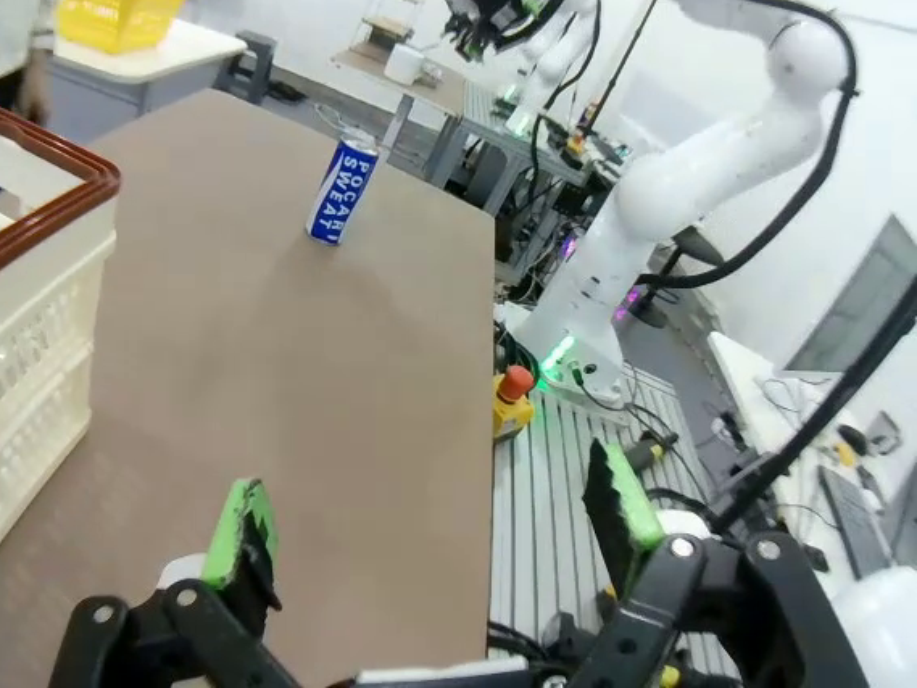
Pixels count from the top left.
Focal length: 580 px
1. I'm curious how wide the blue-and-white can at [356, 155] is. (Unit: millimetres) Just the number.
51
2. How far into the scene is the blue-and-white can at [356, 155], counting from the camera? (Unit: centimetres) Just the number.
68.1
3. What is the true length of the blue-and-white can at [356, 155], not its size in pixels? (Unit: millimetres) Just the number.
146
